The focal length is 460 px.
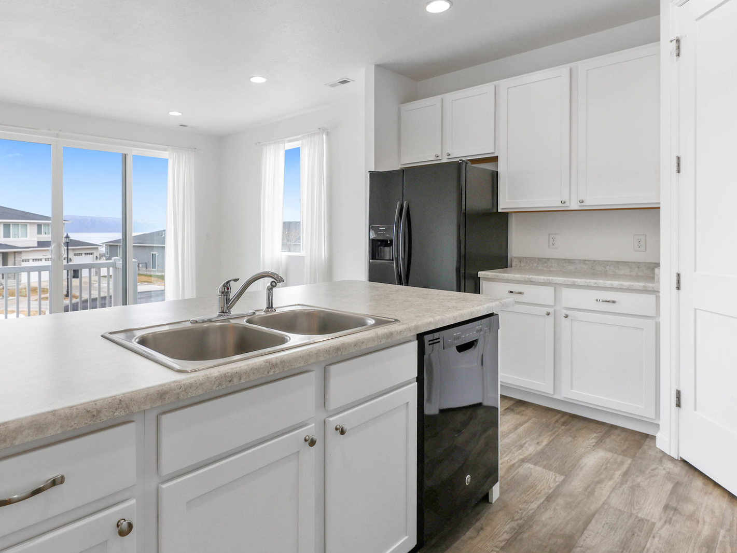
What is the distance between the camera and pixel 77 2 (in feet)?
8.15

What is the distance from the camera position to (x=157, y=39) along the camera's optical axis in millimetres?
3049

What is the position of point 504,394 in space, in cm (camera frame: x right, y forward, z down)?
(100, 362, 87)

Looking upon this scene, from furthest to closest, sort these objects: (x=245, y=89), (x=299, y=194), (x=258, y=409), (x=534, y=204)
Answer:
(x=299, y=194), (x=245, y=89), (x=534, y=204), (x=258, y=409)

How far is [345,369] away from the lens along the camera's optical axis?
1357 mm

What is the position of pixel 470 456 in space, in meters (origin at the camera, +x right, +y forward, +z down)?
(0.40, 1.93, 0.71)

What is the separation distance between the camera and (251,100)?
4.67m

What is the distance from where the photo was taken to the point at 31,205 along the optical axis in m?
4.66

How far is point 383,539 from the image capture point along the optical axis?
1.54 meters

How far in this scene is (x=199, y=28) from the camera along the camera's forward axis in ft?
9.61

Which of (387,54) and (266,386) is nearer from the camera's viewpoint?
(266,386)

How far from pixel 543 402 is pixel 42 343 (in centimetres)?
310

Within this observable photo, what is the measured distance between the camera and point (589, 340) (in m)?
3.04

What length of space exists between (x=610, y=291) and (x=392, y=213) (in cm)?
157

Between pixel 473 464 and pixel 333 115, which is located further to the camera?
pixel 333 115

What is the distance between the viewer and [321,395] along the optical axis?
1306mm

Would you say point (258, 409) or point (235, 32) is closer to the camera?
point (258, 409)

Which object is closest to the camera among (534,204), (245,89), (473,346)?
(473,346)

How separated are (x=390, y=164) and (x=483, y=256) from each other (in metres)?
1.17

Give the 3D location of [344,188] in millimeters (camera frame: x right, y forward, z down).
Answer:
(-267, 4787, -945)

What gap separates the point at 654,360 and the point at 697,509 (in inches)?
33.2

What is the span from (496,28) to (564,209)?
1.34m

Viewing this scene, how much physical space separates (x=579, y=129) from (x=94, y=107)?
15.6ft
